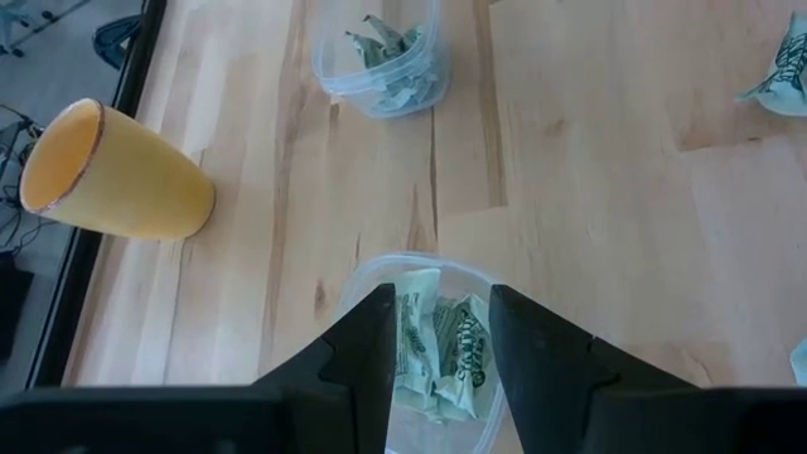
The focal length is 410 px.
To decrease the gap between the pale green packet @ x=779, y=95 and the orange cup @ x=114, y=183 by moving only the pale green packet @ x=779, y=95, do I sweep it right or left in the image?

Left

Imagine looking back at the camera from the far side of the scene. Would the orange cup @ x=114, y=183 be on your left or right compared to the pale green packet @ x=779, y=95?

Right

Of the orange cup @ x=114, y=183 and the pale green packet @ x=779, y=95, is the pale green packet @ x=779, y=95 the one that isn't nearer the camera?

No

